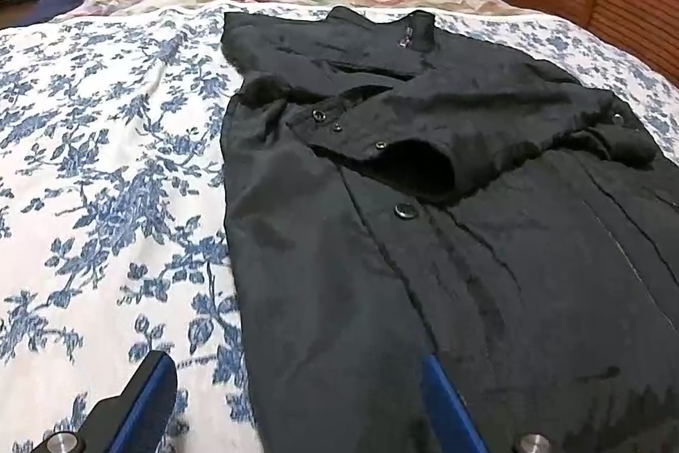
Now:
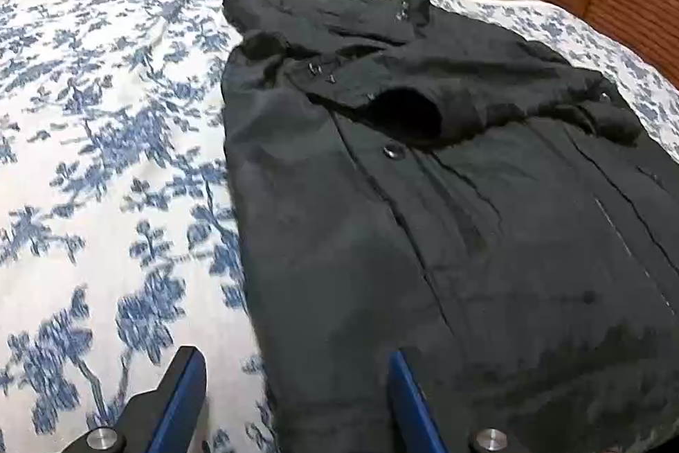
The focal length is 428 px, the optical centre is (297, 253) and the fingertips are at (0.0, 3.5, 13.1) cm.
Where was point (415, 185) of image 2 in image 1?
[429, 254]
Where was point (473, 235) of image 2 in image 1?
[491, 314]
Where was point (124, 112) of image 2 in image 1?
[121, 175]
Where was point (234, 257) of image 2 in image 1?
[238, 360]
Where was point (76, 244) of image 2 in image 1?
[74, 341]
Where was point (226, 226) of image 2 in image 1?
[229, 320]
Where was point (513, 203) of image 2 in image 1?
[531, 263]
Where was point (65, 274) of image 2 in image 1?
[64, 376]
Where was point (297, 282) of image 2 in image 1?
[305, 389]
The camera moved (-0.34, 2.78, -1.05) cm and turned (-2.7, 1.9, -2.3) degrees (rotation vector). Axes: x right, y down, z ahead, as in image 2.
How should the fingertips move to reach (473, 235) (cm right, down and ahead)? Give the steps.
Same point in image 1: (491, 314)
Lens distortion: too large to triangulate
Depth ≈ 17.4 cm
Right of the camera ≈ 7.6 cm
Down from the camera ≈ -0.8 cm
Offset = (right, down, depth) − fingertips = (7.6, -0.8, 17.4) − (0.0, 3.5, 13.1) = (7.6, -4.3, 4.3) cm
Between the fingers? no
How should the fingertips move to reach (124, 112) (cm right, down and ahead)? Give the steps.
Same point in image 1: (121, 175)
Lens distortion: too large to triangulate
Depth ≈ 25.9 cm
Right of the camera ≈ -11.5 cm
Down from the camera ≈ -9.4 cm
Offset = (right, down, depth) − fingertips = (-11.5, -9.4, 25.9) − (0.0, 3.5, 13.1) = (-11.5, -12.9, 12.8) cm
Between the fingers? no
